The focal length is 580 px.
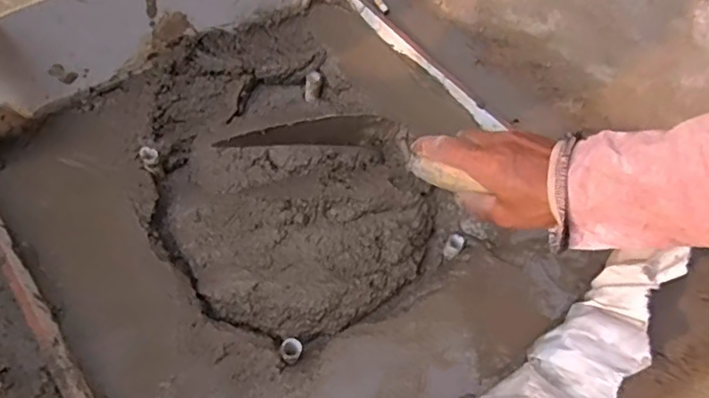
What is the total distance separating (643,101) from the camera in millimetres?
691

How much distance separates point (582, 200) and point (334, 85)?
35.5 centimetres

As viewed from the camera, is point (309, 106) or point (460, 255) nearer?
point (460, 255)

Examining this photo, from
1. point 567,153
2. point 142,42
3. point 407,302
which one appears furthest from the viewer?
point 142,42

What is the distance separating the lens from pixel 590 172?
0.414 meters

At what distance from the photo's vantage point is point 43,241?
55.2 cm

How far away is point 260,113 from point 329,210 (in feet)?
0.632

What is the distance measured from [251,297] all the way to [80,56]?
0.316 m

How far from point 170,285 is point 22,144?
230mm

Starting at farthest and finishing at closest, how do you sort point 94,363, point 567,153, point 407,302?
point 407,302 → point 94,363 → point 567,153

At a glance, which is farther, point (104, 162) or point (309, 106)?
point (309, 106)

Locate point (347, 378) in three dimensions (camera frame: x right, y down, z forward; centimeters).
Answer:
(-0.6, 15.7, 50.9)

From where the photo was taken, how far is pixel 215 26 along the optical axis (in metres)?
0.685

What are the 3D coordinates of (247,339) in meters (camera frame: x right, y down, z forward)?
(-0.096, 0.126, 0.523)

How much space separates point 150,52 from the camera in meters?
0.655

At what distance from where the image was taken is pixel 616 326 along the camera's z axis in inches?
19.52

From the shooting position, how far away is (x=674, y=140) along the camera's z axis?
39.2 centimetres

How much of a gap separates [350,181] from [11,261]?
314 mm

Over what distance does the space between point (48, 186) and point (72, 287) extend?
0.390 ft

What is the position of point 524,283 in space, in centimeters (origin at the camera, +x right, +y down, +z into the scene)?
(16.6, 8.3, 57.0)

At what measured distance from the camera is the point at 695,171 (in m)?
0.376

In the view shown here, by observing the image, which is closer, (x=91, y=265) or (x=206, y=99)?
(x=91, y=265)

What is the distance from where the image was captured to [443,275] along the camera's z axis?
22.87 inches
